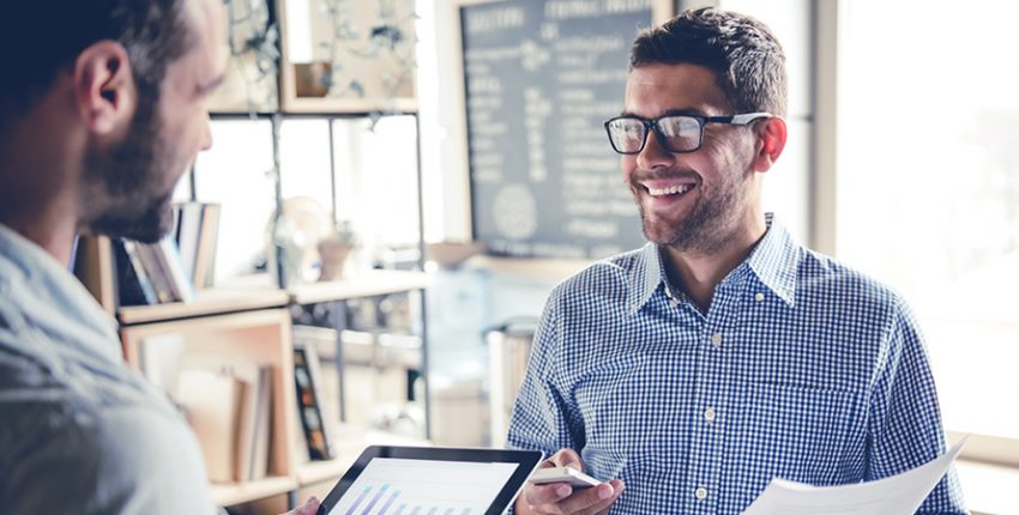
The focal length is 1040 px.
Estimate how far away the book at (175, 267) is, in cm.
225.2
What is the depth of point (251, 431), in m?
2.424
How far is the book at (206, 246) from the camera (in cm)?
237.1
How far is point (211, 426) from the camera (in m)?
2.428
